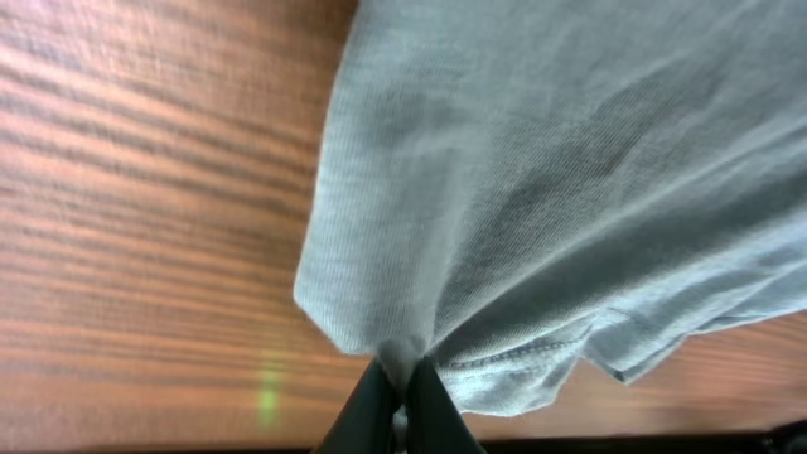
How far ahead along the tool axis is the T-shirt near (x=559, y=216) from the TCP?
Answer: Approximately 0.01 metres.
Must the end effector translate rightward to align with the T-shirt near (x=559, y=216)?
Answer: Yep
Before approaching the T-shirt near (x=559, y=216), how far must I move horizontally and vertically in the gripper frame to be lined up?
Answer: Right: 0.03 metres and up: 0.04 metres.
